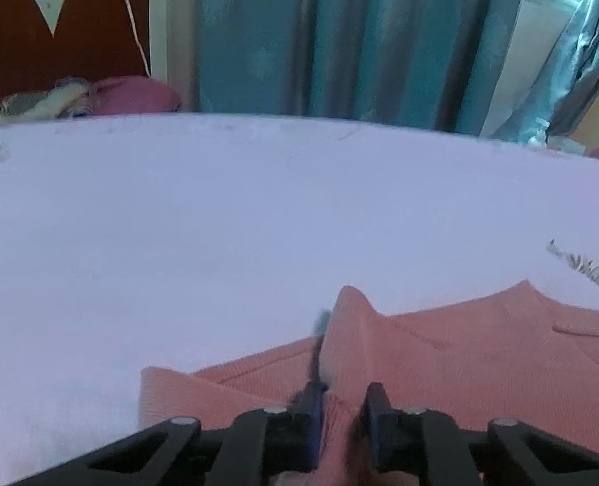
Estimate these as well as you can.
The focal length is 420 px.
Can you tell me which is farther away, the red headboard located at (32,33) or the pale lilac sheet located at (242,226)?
It would be the red headboard.

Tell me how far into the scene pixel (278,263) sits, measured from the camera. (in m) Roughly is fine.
The depth is 0.23 m.

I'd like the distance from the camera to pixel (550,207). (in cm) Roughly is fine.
It's 30 cm away.

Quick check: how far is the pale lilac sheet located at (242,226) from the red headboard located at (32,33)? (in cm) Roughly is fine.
Best guess: 129 cm.

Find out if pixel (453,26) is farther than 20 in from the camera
yes

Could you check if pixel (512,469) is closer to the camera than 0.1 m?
yes

